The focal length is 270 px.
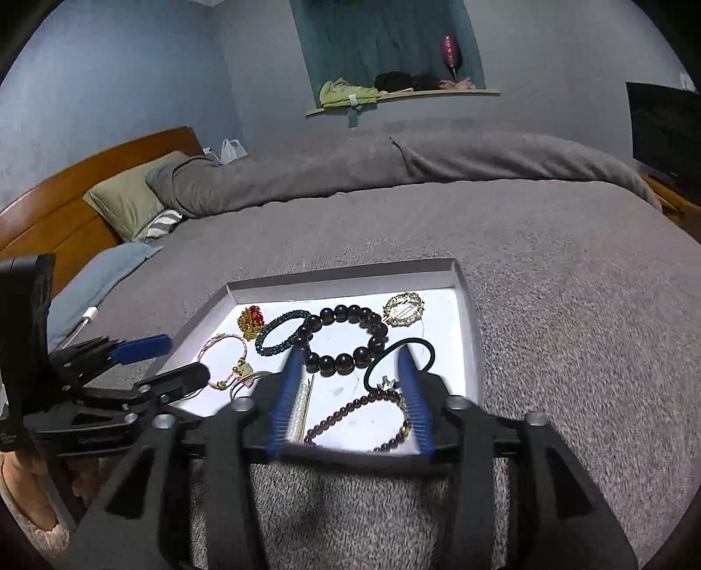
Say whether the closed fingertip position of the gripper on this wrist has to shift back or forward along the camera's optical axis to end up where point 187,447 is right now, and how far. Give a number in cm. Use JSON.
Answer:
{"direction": "back", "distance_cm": 7.1}

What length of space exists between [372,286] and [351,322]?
0.159 feet

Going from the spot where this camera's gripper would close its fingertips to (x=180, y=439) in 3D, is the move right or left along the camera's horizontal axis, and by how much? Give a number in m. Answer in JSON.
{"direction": "left", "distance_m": 0.050}

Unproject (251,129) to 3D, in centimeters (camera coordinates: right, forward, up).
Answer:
(-89.4, 211.2, 148.2)

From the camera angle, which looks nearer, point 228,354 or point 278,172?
point 228,354

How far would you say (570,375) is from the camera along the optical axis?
0.141m

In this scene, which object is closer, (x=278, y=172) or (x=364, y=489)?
(x=364, y=489)

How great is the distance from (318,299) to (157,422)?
25.5 cm

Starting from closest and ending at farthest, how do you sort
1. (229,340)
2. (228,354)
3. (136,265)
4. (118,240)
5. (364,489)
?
(364,489)
(228,354)
(229,340)
(136,265)
(118,240)

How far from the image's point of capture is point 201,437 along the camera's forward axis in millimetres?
62

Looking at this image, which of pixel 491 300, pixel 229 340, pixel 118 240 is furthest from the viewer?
pixel 118 240

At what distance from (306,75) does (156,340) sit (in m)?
2.411

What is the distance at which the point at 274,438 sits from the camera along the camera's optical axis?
66mm

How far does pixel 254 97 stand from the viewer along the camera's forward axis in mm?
1914

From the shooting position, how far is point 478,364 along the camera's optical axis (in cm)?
15.1

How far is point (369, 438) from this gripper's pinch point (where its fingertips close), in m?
0.070

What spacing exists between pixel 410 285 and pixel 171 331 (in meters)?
0.340

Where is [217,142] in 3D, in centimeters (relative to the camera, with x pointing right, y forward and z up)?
(-105.8, 180.3, 118.7)

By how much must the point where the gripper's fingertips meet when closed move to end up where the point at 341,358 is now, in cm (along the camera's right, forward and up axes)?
(-0.6, 8.2, -2.0)

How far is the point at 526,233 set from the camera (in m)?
0.327

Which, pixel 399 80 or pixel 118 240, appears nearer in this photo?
pixel 118 240

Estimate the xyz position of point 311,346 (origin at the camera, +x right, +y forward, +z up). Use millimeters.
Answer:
(-33, 250, -55)

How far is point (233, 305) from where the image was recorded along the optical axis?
0.352m

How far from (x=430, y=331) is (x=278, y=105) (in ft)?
8.135

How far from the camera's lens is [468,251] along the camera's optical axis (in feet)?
1.059

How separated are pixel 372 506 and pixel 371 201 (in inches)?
22.42

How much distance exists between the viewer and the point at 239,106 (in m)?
1.980
